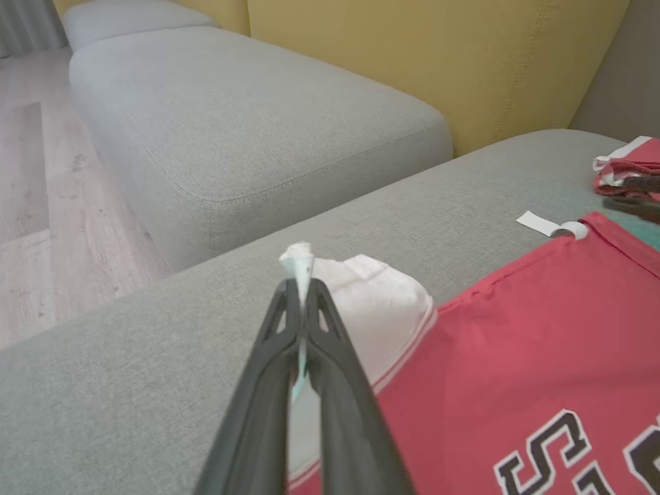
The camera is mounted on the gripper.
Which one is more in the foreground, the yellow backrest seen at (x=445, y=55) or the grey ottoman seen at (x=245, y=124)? The grey ottoman
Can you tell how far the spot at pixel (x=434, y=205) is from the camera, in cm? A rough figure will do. 37 centimetres
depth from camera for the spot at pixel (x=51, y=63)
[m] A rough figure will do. 2.11 metres
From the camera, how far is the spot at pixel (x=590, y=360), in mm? 224 millimetres
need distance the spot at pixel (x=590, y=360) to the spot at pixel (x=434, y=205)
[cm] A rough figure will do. 20 centimetres
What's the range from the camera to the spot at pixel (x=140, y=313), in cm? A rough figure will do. 26 centimetres
